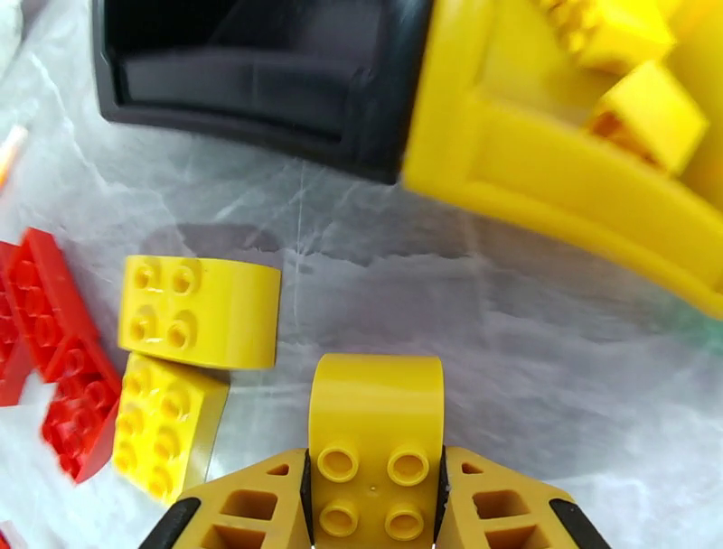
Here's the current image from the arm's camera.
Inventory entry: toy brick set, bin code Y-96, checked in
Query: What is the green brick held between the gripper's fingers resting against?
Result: The brick between the gripper's fingers is yellow, not green.
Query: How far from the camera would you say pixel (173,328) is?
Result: Approximately 10.2cm.
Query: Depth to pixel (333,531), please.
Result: Approximately 7.5cm.
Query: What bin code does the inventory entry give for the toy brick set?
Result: Y-96
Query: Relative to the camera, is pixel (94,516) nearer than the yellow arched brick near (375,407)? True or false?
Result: False.
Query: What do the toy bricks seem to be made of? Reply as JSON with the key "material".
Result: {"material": "plastic"}
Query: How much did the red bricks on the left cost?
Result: Can't tell from the photo.
